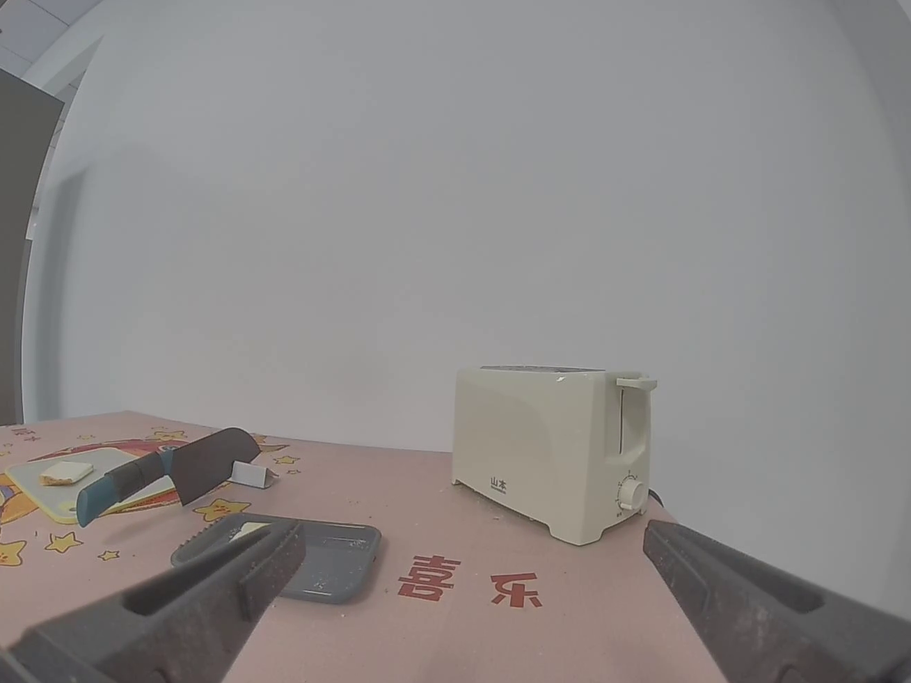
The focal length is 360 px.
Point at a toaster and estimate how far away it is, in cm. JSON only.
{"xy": [549, 441], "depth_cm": 34.3}
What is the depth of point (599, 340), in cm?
62.8
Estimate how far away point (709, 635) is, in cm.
6.3
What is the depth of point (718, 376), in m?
0.606
